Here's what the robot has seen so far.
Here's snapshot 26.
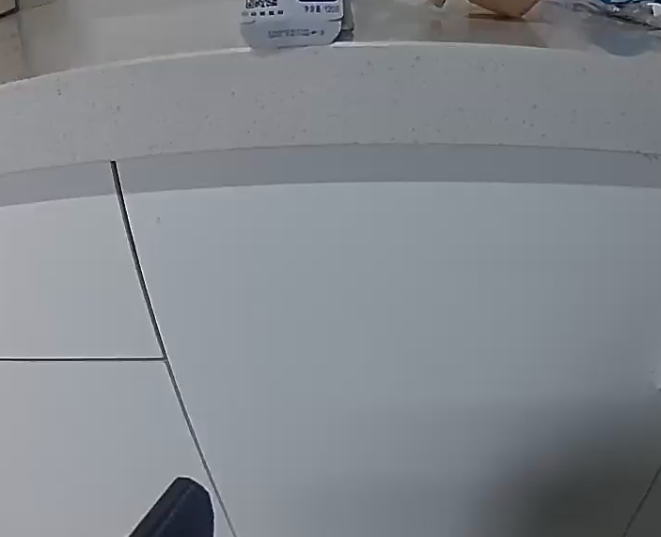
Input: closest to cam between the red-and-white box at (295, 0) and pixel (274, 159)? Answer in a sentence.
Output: The red-and-white box at (295, 0) is closer.
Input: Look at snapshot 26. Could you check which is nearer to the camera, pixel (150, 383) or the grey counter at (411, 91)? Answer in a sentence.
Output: The grey counter at (411, 91) is nearer the lens.
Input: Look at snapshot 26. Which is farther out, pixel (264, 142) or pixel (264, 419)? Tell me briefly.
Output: Pixel (264, 419).
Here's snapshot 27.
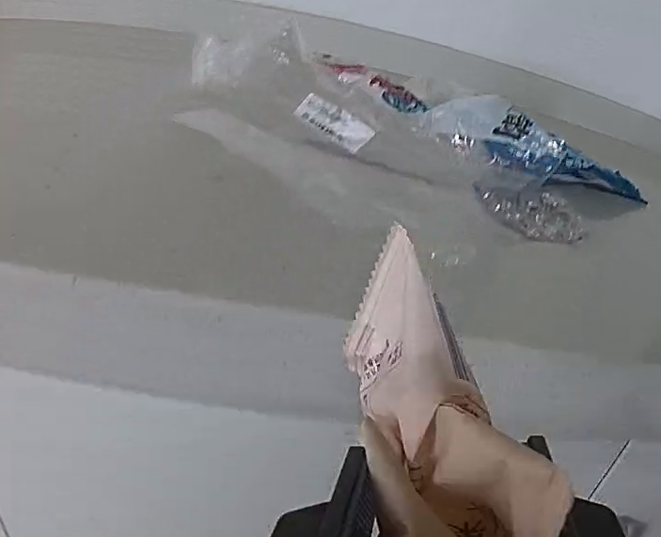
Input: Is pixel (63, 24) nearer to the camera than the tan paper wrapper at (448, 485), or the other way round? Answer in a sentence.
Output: The nearer one is the tan paper wrapper at (448, 485).
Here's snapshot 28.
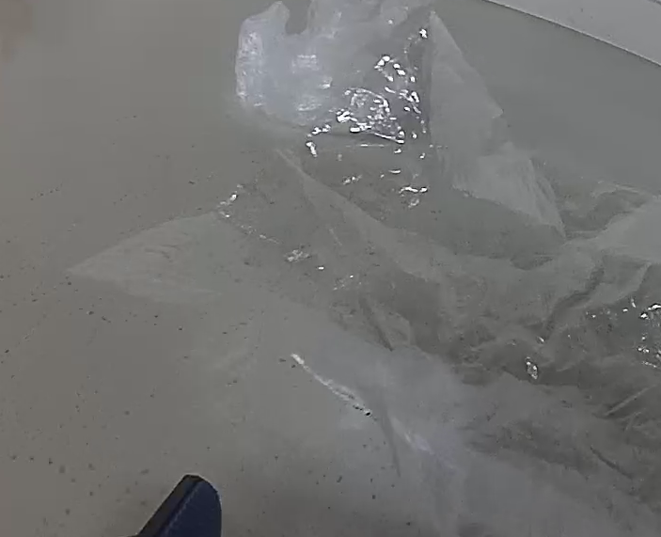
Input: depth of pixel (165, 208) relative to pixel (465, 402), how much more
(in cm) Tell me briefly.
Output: By about 5.1 cm.
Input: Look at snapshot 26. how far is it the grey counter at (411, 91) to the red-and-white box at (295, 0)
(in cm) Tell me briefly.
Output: Just about 6.7 cm.
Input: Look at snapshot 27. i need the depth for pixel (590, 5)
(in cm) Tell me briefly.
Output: Approximately 68.4 cm.
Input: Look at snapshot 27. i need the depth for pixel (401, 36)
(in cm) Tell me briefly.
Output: 71.5 cm or so.
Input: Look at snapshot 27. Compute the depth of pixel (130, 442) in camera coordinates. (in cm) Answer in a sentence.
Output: It's roughly 28.6 cm from the lens.
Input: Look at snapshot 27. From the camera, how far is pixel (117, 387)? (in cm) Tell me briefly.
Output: Roughly 26.5 cm.
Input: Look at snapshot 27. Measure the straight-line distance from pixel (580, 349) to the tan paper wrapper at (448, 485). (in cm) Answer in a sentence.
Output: It's about 16.2 cm.
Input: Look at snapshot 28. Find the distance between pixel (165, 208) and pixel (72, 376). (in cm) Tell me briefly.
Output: About 7.7 cm.
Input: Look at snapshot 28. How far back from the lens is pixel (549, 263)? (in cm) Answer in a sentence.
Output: I'd estimate 19.2 cm.
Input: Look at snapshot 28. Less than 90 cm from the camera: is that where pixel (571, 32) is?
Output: yep
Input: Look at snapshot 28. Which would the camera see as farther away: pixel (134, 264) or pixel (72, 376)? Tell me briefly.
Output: Pixel (134, 264), by depth.
